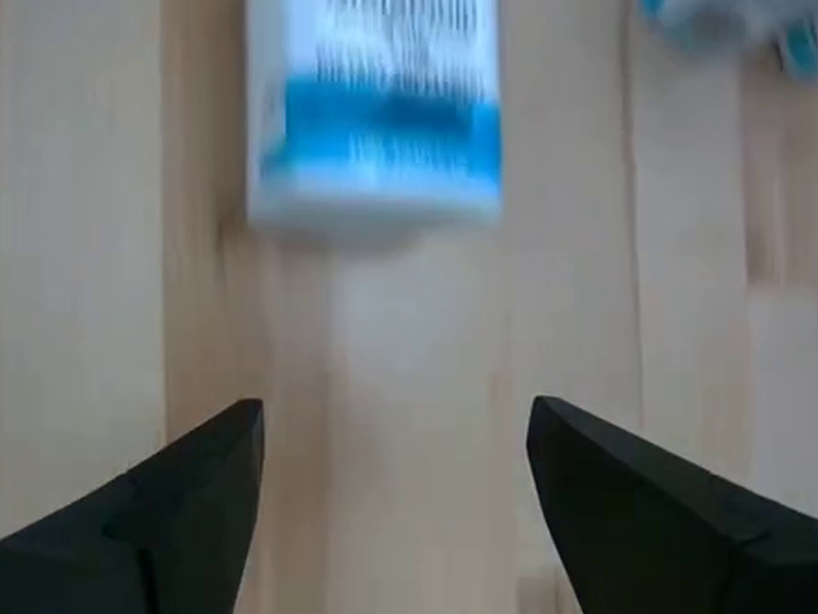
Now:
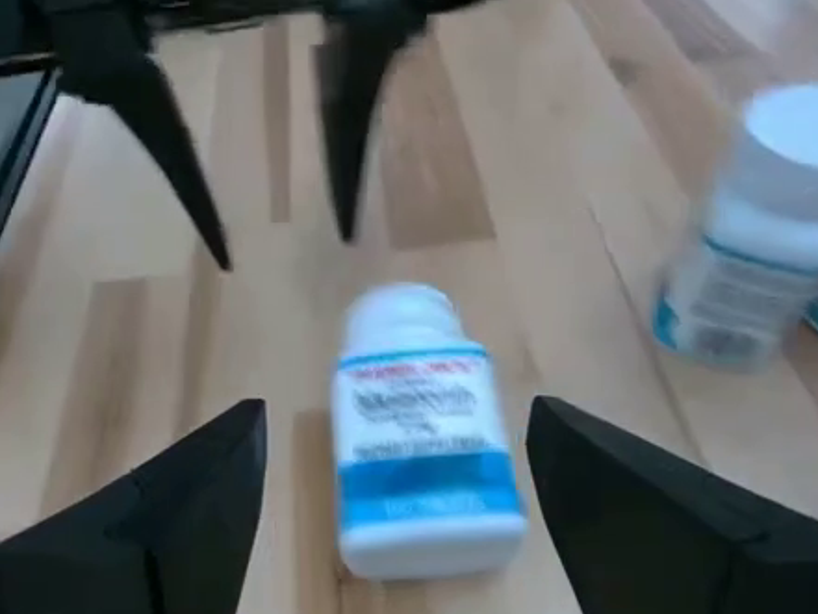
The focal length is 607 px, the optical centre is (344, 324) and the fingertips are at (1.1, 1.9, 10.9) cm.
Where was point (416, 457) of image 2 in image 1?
[395, 93]
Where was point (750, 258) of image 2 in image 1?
out of view
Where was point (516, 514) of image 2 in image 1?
[494, 190]
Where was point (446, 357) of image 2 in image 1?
out of view
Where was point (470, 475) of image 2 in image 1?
[456, 128]
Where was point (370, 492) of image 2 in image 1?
[324, 122]
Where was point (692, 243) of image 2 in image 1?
out of view
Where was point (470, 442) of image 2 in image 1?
[462, 81]
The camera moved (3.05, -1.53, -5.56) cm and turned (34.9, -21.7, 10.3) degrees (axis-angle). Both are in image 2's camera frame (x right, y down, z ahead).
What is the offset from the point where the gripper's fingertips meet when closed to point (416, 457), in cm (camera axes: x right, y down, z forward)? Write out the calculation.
Match in image 1: (395, 93)
Lens distortion: small
Without the rotation = (395, 93) rotated by (-34.9, 21.7, -10.3) degrees = (633, 446)
Disparity in x = 633 - 416 = 217 px
Pixels from centre = 633 - 344 = 289 px
Depth = (focal length * move right - pixels from centre * move ahead) / disparity = (607 * 3.05 - 289 * (-5.56)) / 217 = (1851.35 - (-1606.84)) / 217 = 3458.19 / 217 = 15.9 cm
Right of the camera = (x - centre x) * depth / focal length = (416 - 344) * 15.9 / 607 = 1.9 cm
Down from the camera = (y - centre y) * depth / focal length = (457 - 324) * 15.9 / 607 = 3.5 cm
From the fingertips = (right, down, depth) - fingertips = (1.9, 3.5, 15.9) - (1.1, 1.9, 10.9) = (0.8, 1.6, 5.0) cm
Would closing now pinch that exact spot? no
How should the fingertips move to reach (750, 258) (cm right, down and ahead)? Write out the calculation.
Match in image 1: out of view, so can't triangulate
Depth: about 17.5 cm
Right of the camera = (x - centre x) * depth / focal length = (750 - 344) * 17.5 / 607 = 11.7 cm
Down from the camera = (y - centre y) * depth / focal length = (258 - 324) * 17.5 / 607 = -1.9 cm
From the fingertips = (right, down, depth) - fingertips = (11.7, -1.9, 17.5) - (1.1, 1.9, 10.9) = (10.6, -3.8, 6.6) cm
Would closing now pinch that exact spot? no
